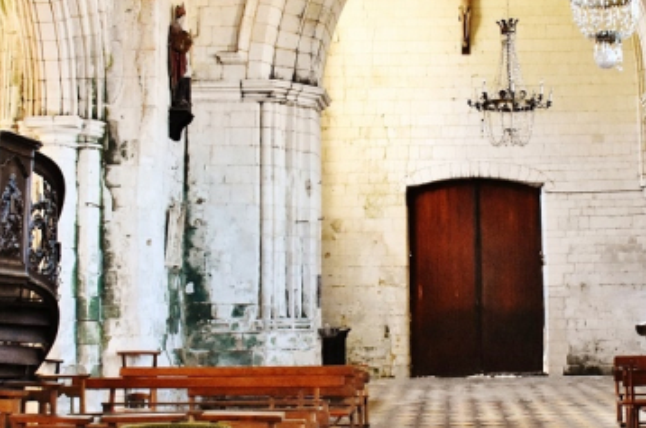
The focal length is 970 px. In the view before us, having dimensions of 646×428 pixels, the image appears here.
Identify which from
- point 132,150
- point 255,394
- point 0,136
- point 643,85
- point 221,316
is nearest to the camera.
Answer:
point 0,136

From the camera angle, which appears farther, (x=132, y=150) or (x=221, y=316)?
(x=221, y=316)

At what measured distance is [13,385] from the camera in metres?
6.59

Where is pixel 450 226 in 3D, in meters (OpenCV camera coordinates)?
(2.38, 0.24, 17.94)

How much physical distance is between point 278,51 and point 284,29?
0.31 metres

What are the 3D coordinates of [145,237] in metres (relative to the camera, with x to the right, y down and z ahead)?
(-1.99, 0.27, 11.19)

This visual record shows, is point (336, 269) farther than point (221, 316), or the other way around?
point (336, 269)

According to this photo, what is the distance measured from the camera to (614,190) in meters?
17.2

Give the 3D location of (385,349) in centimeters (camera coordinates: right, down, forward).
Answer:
(114, 246, 1748)

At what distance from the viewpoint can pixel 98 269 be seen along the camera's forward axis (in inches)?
424

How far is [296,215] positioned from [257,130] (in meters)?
1.27

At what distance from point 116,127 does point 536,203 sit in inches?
365

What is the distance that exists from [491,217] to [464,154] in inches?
50.9

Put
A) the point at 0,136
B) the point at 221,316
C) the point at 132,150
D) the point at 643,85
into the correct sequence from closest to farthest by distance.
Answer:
the point at 0,136, the point at 132,150, the point at 221,316, the point at 643,85

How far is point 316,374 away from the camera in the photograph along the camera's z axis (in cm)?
868

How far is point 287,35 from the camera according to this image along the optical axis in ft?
44.7

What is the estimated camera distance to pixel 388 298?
17.6 m

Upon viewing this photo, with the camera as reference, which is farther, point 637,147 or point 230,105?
point 637,147

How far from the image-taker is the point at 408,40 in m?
17.9

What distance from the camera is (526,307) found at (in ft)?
58.1

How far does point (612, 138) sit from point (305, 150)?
6602mm

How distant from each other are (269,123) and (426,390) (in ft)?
15.7

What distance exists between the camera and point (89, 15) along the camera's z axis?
1063 centimetres
